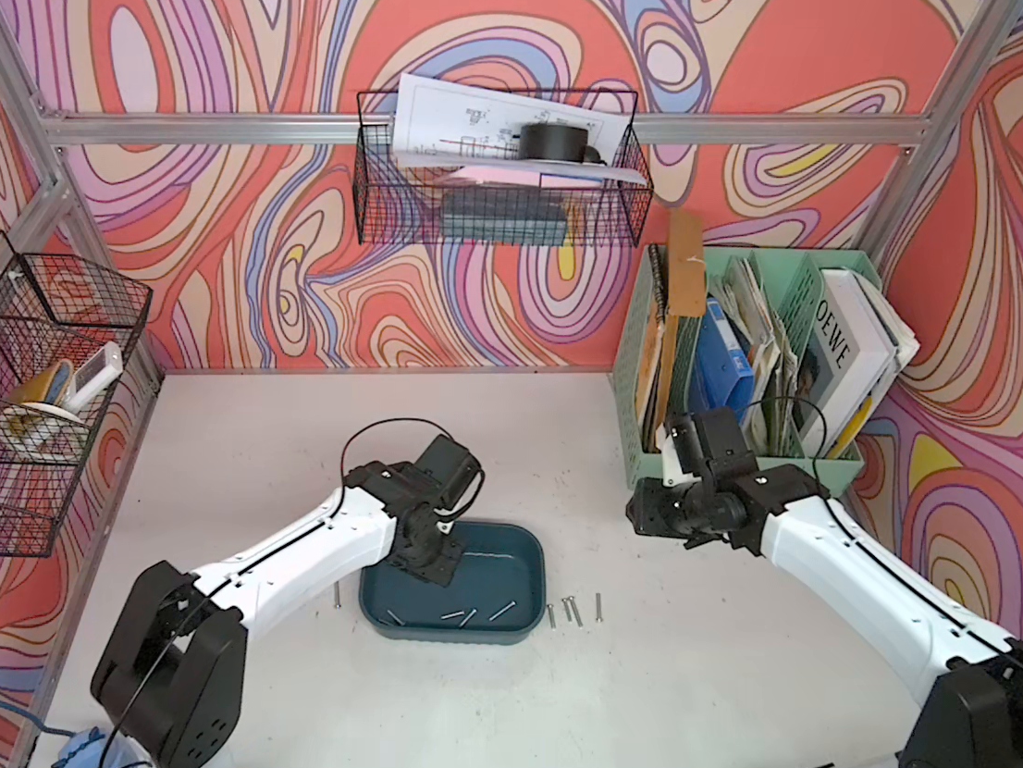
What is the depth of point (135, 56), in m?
0.857
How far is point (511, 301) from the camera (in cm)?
116.8
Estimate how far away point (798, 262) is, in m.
1.024
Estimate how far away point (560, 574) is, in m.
0.974
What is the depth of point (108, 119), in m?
0.905
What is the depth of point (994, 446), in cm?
82.3
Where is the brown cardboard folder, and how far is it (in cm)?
(686, 253), 89.1 cm
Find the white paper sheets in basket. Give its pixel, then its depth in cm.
(455, 133), 88.2 cm
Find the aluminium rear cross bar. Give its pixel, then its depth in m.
(853, 125), 0.932 m
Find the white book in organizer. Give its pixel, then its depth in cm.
(860, 349), 88.9 cm
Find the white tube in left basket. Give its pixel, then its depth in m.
(105, 364), 0.759 m
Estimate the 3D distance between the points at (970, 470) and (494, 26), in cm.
82.1
